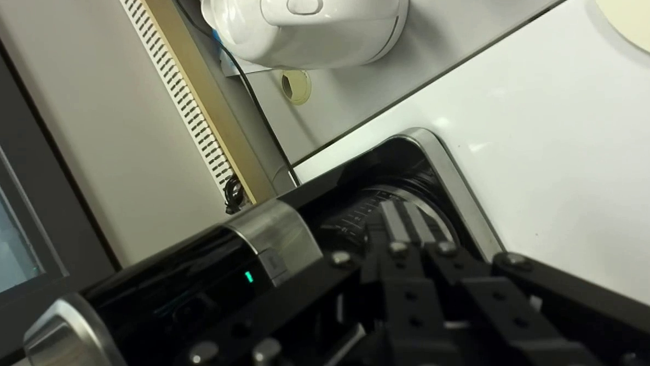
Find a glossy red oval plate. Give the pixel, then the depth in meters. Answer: I can't see the glossy red oval plate here.
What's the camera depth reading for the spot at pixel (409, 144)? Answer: The camera sees the spot at pixel (409, 144) at a depth of 0.395 meters.
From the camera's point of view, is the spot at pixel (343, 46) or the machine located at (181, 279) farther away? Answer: When the machine located at (181, 279) and the spot at pixel (343, 46) are compared by camera distance, the farther is the spot at pixel (343, 46).
